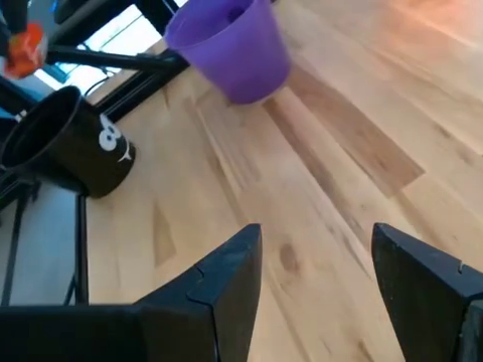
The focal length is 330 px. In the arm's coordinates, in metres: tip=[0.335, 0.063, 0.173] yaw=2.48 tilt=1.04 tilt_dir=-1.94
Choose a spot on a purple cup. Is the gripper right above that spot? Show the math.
Purple cup: at (222, 33)
Going straight down, the gripper lands at: (414, 330)
Offset right in the picture ≈ -0.127 m
Offset up in the picture ≈ 0.302 m
Picture right, in the arm's axes = (cos(yaw), sin(yaw)) = (cos(2.48), sin(2.48)) = (-0.789, 0.614)
Picture up, in the arm's axes = (-sin(yaw), cos(yaw)) = (-0.614, -0.789)
Move = offset right × picture right + offset up × picture up = -0.127 × (-0.789, 0.614) + 0.302 × (-0.614, -0.789) = (-0.085, -0.316) m
Goal = tip + move = (0.335, 0.063) + (-0.085, -0.316) = (0.250, -0.253) m
Distance to move = √((-0.085)² + (-0.316)²) = 0.327 m
Lined up (within 0.02 m)? 0.327 ≥ 0.02, so no
